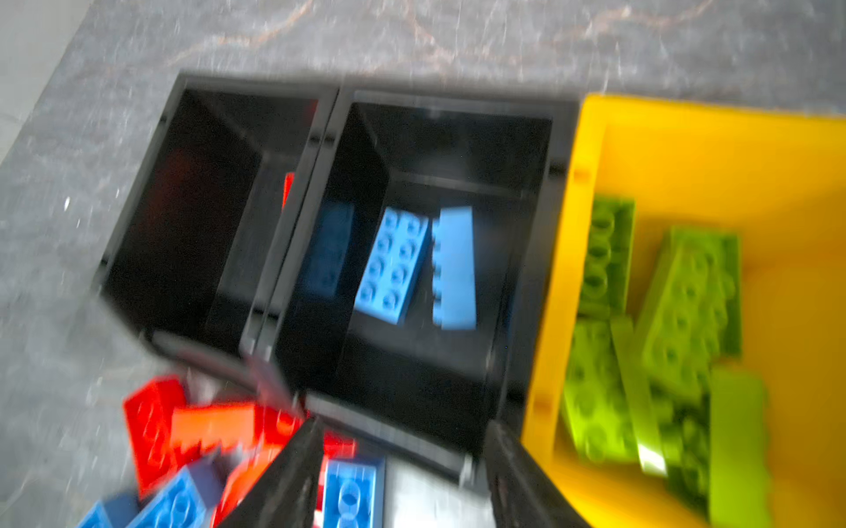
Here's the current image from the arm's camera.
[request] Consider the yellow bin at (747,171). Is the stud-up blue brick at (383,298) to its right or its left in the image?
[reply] left
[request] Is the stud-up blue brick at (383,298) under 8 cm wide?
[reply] Yes
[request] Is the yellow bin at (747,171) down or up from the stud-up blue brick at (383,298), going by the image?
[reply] up
